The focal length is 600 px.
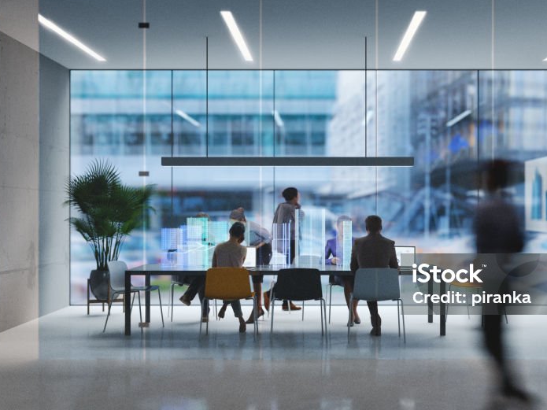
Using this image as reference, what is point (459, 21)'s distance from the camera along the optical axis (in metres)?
6.24

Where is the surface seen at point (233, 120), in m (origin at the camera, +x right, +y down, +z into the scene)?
(-0.58, -1.22, 8.79)

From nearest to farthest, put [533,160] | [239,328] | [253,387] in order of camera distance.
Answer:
[253,387] → [239,328] → [533,160]

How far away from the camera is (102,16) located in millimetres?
6435

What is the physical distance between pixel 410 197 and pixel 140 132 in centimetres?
405

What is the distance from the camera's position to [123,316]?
7780 mm

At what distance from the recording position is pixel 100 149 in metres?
8.97

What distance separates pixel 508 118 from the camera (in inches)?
321

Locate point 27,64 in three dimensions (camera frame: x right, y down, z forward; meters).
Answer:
(-3.06, -1.76, 7.75)

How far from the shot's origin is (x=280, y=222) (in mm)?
7551

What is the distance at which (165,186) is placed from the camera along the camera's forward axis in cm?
885

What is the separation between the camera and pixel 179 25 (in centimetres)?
666

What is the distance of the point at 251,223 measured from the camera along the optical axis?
8.60 metres

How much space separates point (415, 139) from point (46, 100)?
5.13 meters

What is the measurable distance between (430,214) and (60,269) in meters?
5.28

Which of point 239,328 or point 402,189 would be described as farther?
point 402,189

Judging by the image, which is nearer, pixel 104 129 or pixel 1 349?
pixel 1 349

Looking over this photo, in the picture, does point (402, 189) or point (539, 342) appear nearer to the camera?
point (539, 342)

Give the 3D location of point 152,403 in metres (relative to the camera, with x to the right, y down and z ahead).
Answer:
(-0.84, 1.38, 4.23)

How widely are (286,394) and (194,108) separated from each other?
5.41 m

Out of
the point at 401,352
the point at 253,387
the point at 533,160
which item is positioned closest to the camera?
the point at 253,387

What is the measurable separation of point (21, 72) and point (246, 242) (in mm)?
3502

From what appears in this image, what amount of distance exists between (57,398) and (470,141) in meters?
6.33
